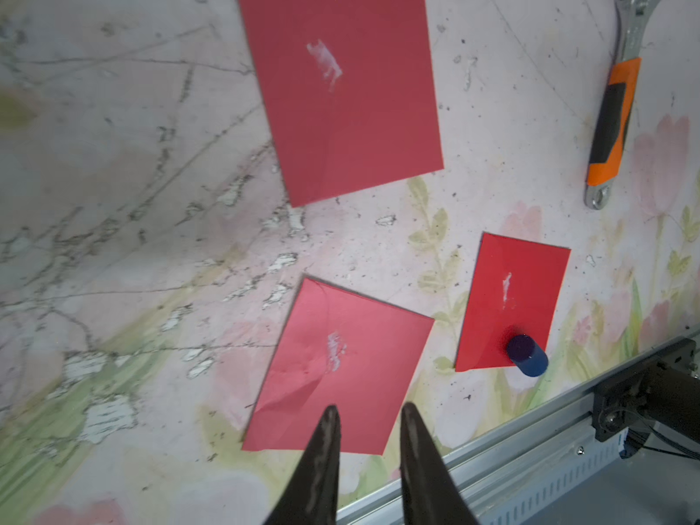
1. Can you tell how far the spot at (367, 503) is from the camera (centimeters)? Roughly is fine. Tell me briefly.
The spot at (367, 503) has a depth from the camera of 24 cm.
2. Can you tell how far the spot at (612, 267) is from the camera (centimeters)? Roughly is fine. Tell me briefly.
The spot at (612, 267) has a depth from the camera of 29 cm.
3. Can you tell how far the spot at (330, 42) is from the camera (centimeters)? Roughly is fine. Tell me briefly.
The spot at (330, 42) has a depth from the camera of 16 cm.
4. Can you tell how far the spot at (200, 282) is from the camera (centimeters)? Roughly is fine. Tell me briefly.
The spot at (200, 282) has a depth from the camera of 17 cm.
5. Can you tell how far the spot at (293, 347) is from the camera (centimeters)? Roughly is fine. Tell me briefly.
The spot at (293, 347) has a depth from the camera of 19 cm.
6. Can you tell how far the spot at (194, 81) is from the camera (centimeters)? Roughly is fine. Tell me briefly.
The spot at (194, 81) has a depth from the camera of 15 cm.
